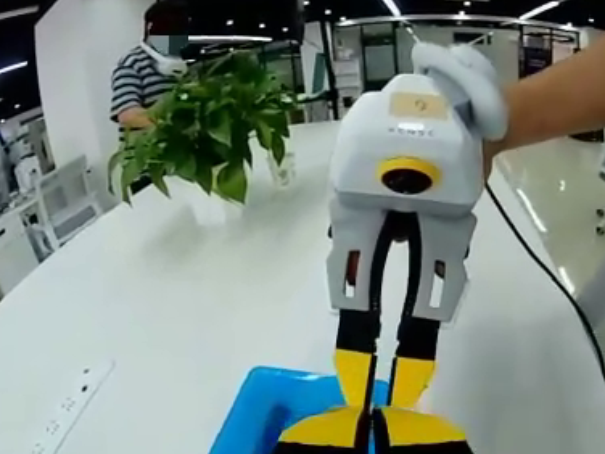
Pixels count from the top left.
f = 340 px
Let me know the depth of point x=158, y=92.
Approx. 124.7cm
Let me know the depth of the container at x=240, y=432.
Approx. 23.7cm
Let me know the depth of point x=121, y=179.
Approx. 55.9cm
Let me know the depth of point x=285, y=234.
Approx. 61.9cm
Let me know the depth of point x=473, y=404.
Approx. 24.3cm
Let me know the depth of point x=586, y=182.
Approx. 242.9cm
